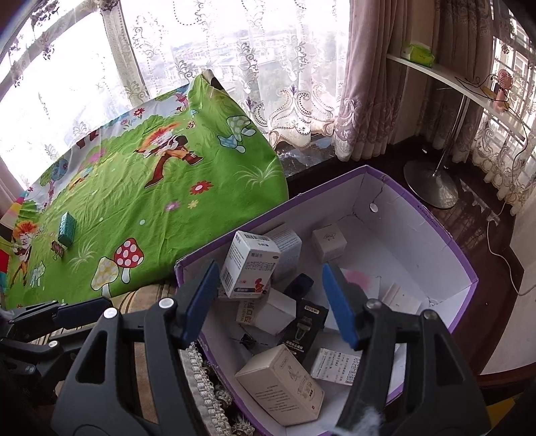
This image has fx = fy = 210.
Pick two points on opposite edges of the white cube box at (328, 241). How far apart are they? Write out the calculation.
Physical size ≈ 5.1 cm
Endpoints: (322, 227), (336, 257)
Apparent size = √((336 - 322)² + (257 - 227)²) = 33 px
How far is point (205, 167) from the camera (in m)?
0.33
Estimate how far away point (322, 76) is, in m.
0.81
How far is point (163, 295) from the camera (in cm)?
20.1
